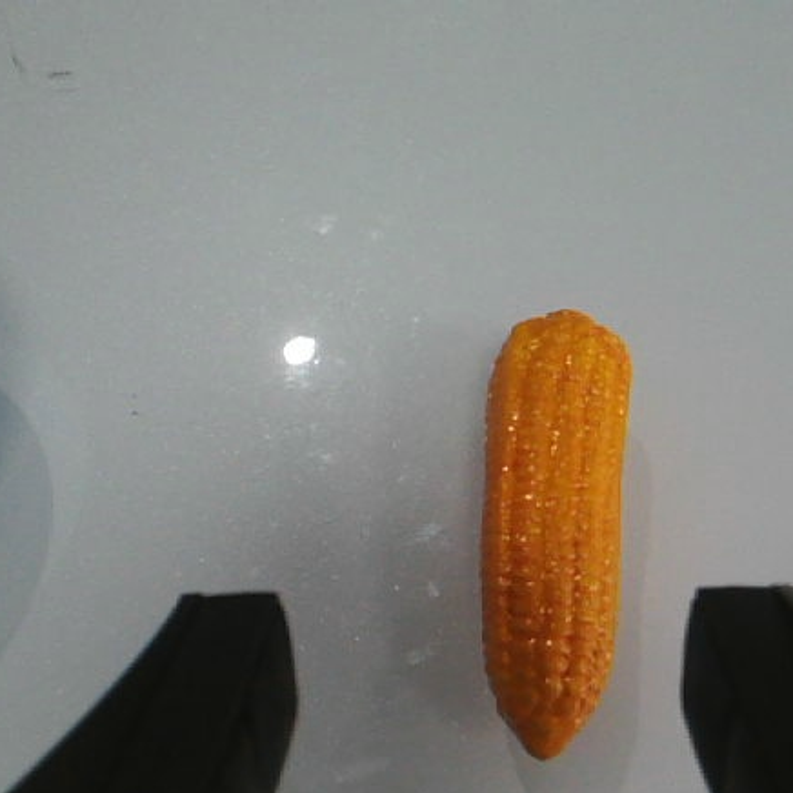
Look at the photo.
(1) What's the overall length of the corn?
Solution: It measures roughly 13.6 centimeters.
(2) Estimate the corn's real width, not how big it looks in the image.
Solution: Approximately 4.0 centimeters.
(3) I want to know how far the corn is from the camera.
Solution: Approximately 27.7 centimeters.
